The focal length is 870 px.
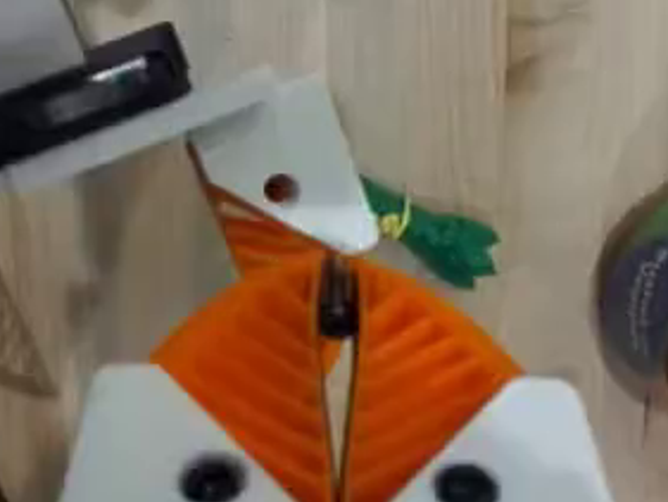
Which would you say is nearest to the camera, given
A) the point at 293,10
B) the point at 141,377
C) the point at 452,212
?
the point at 141,377

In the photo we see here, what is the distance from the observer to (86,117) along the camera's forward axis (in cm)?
21.5

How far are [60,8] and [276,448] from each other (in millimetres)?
111

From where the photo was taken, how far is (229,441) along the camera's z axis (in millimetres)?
148

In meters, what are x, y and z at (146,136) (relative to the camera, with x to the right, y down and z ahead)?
(-0.047, -0.029, 0.217)

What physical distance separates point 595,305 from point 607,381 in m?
0.045

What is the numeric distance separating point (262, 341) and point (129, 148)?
0.073m

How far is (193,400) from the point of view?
15.6cm

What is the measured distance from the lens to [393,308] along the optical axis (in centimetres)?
18.1

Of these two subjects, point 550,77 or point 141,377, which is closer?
point 141,377

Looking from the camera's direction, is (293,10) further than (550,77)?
No

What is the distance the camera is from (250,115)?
0.775ft

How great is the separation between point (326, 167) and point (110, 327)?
21.0 cm

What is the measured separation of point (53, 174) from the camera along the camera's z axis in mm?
214

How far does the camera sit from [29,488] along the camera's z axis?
420 mm

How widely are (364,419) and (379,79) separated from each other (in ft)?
0.951

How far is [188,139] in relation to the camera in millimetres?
236

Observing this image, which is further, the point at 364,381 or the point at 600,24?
the point at 600,24

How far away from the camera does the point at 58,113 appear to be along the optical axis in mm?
211

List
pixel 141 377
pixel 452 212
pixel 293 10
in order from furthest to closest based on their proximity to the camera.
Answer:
pixel 452 212 > pixel 293 10 > pixel 141 377

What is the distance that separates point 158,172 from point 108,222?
3.3cm

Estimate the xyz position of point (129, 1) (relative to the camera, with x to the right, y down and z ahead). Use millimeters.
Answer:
(-93, -114, 394)

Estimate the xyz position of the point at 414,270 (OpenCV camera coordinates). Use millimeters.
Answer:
(41, 10, 447)
